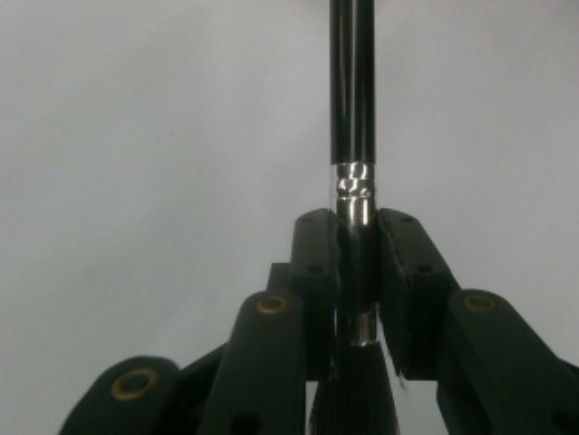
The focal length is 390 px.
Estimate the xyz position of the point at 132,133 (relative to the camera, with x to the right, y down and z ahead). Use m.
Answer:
(-0.065, -0.035, 0.170)

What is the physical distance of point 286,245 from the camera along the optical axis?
0.544ft

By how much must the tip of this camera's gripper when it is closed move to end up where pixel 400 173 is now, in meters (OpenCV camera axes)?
(0.035, -0.028, 0.069)

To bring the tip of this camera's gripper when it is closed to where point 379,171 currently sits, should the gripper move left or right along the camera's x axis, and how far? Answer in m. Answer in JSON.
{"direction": "right", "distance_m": 0.024}

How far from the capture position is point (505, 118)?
19.7 cm

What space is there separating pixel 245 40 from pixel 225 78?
2.3 cm

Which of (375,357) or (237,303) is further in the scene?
(237,303)

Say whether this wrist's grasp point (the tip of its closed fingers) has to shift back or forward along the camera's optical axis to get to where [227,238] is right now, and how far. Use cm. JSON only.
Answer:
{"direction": "forward", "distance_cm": 5.1}

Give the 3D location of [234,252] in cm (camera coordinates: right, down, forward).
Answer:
(-2.2, 1.4, 16.3)

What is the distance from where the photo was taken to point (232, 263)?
161mm

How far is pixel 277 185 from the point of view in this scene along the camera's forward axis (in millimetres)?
172

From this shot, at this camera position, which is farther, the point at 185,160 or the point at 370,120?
the point at 185,160

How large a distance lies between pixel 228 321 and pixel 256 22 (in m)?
0.14

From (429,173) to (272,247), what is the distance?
8.3 cm

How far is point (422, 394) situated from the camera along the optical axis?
0.16 metres

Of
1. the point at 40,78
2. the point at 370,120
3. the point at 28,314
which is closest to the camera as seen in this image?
the point at 370,120

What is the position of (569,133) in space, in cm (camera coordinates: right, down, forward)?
(15.1, -4.6, 20.1)

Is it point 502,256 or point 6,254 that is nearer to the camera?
point 6,254

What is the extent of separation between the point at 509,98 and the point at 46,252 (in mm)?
227

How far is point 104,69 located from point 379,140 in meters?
0.13

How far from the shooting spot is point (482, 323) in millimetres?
64

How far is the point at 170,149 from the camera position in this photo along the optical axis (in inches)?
6.69

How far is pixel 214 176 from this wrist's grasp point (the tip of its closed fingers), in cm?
7.9

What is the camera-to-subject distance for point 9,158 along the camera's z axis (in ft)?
0.53

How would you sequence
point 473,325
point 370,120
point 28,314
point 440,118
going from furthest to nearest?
point 440,118
point 28,314
point 370,120
point 473,325

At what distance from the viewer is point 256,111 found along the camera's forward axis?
0.589 ft

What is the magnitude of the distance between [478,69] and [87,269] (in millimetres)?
209
